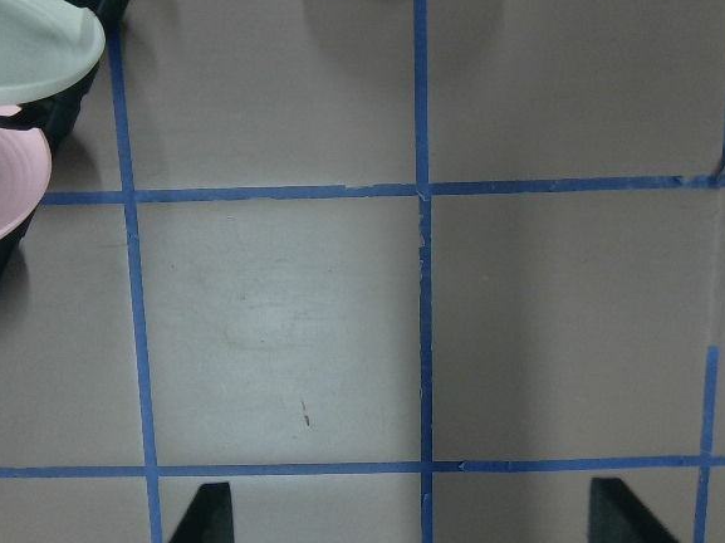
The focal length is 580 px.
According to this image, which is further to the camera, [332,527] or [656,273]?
[332,527]

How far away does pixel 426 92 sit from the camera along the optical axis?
0.466m

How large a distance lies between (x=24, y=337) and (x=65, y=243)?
0.092 meters

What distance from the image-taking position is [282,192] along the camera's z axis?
0.479m

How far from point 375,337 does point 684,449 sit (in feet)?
0.943

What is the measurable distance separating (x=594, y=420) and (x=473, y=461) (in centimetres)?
11.1

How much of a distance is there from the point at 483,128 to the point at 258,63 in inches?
7.33

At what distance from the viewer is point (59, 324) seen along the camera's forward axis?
496mm

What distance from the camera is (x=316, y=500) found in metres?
0.516

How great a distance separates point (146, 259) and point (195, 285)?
0.046 metres

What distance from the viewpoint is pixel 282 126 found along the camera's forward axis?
18.57 inches

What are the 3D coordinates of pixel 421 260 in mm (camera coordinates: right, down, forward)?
(49, -9, 485)

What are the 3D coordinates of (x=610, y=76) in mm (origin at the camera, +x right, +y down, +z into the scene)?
(195, -154, 461)

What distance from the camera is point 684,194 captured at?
0.473m

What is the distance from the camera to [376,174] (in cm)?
47.6

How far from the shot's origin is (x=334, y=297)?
49.1cm

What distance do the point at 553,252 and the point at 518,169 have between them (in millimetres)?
74

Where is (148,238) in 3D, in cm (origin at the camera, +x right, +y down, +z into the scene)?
(-17.8, -2.8, 48.5)

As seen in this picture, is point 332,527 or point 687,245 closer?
point 687,245

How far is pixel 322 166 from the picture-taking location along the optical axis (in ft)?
1.561
